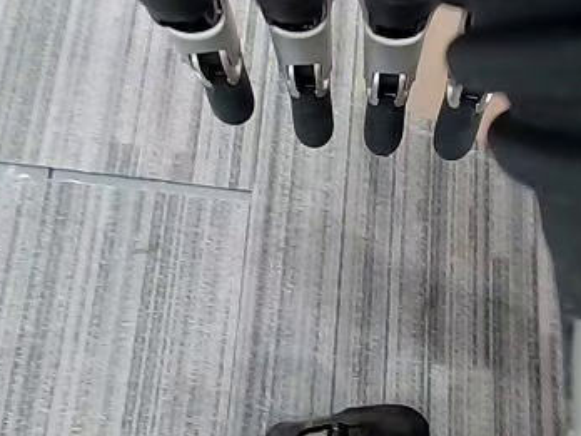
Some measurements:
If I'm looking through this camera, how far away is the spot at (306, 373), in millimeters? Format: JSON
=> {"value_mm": 524}
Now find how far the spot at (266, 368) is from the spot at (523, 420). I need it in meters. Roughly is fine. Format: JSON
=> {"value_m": 0.28}
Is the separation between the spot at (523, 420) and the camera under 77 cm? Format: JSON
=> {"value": true}
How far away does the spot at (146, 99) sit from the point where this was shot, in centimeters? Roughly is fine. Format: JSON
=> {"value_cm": 61}
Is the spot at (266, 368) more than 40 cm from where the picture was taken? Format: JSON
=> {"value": true}
